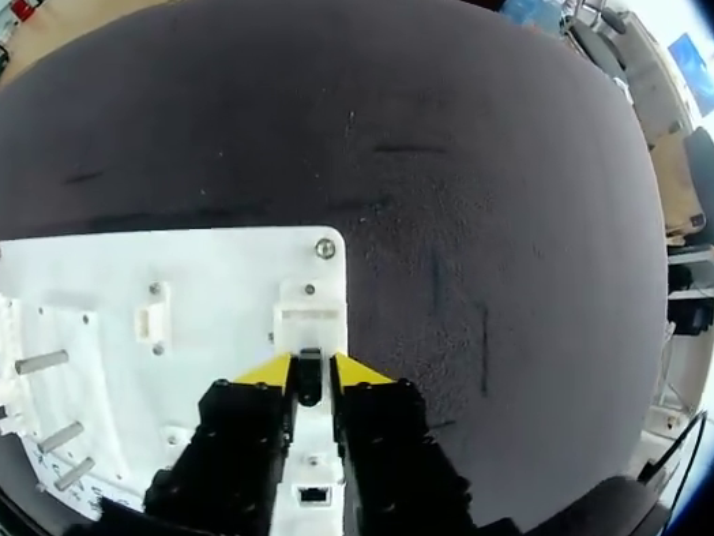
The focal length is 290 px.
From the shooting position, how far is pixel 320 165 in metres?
0.144

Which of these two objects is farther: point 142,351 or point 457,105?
point 457,105

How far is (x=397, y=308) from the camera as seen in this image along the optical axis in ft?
0.481

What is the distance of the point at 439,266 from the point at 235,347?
112 mm

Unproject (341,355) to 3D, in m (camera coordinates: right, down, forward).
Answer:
(-0.006, 0.034, 0.110)

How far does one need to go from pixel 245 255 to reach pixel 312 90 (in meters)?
0.104

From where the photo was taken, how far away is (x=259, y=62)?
0.464ft

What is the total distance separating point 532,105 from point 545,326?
168 millimetres

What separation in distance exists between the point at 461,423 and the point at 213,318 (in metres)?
0.153

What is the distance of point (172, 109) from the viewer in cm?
13.1

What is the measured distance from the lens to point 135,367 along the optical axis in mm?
115

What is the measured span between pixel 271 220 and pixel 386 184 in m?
0.063

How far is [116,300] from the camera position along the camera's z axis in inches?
4.52

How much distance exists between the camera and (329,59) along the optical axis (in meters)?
0.149

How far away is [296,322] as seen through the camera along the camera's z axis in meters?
0.111

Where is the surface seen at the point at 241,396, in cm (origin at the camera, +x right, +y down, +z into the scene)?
(-3.5, 4.1, 8.0)

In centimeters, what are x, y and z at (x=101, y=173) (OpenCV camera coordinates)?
(-16.0, -5.8, 12.1)

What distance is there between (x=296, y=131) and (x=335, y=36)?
8.7cm

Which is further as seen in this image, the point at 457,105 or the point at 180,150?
the point at 457,105

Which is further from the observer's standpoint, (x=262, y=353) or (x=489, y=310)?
(x=489, y=310)

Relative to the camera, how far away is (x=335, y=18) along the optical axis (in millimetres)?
152
